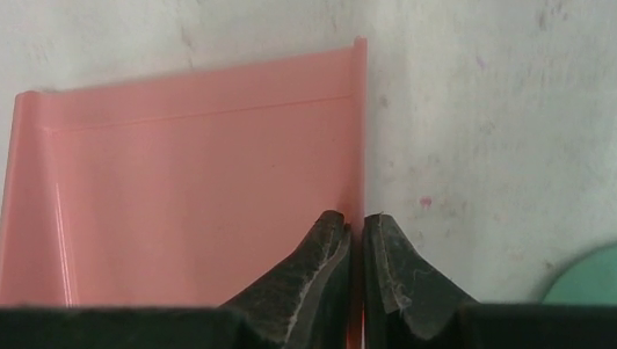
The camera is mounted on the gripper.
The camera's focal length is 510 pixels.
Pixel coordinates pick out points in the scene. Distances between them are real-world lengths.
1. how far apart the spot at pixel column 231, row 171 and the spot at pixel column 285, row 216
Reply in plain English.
The vector from the spot at pixel column 231, row 171 to the spot at pixel column 285, row 216 has a length of 0.027 metres.
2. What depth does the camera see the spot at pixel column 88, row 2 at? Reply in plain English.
The distance between the lens and the spot at pixel column 88, row 2 is 0.198 metres.
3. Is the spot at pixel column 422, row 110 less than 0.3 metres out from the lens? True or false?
True.
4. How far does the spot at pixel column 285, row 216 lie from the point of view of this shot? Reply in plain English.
In this image, the depth of the spot at pixel column 285, row 216 is roughly 0.183 metres.
